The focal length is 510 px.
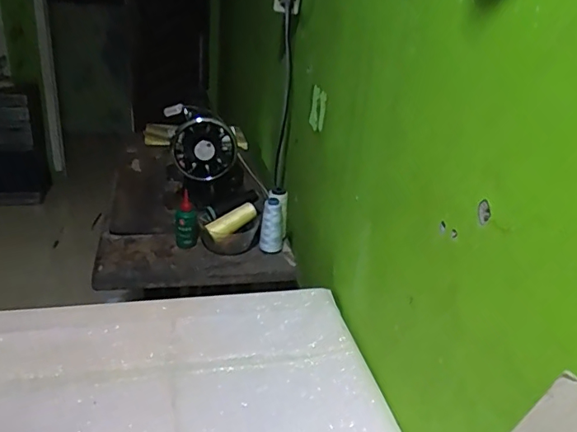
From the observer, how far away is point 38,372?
70.6 cm

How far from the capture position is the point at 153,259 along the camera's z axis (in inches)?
39.05

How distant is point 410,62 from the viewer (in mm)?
612

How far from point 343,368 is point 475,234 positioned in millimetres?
339

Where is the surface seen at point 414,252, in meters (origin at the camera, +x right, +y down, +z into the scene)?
(0.152, 0.044, 0.615)

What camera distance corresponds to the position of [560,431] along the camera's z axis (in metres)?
0.363

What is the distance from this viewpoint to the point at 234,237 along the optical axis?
3.263ft

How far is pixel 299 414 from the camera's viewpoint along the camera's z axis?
0.677m

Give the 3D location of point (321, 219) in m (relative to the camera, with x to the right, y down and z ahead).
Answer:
(0.065, 0.007, 1.010)

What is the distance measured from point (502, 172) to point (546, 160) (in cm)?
5.2

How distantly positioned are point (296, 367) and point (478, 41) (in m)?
0.507

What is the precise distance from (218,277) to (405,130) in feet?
1.595

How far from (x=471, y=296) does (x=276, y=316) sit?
399 millimetres

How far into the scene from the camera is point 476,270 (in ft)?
1.610

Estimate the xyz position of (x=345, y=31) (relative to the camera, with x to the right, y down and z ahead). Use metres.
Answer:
(0.091, -0.292, 0.804)

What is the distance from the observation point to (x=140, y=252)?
3.301 ft

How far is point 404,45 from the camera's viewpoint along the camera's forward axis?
61.6cm

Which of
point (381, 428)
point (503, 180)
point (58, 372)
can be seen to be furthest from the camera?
point (58, 372)

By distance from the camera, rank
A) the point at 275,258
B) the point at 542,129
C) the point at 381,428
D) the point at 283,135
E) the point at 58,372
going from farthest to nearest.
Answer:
1. the point at 283,135
2. the point at 275,258
3. the point at 58,372
4. the point at 381,428
5. the point at 542,129

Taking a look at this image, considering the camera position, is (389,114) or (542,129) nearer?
(542,129)

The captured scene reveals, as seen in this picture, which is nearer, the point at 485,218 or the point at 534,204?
the point at 534,204

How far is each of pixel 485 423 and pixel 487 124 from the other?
0.285 meters

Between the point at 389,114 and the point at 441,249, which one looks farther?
the point at 389,114
